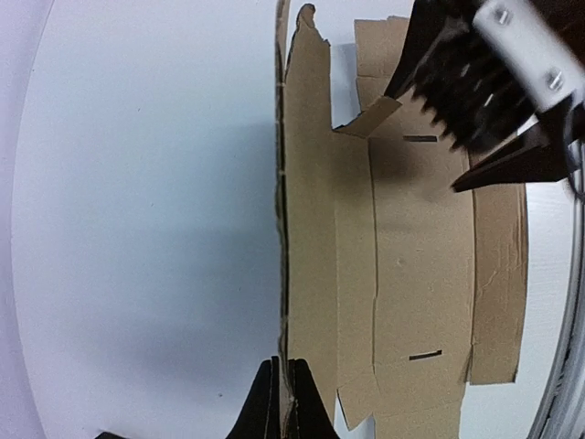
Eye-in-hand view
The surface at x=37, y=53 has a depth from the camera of 0.351 m.
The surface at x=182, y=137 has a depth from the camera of 0.281 m.
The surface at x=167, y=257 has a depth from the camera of 0.283 m.
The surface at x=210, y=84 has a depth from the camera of 0.276 m.
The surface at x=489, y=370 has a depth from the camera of 0.202 m.
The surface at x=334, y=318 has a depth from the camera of 0.220 m.
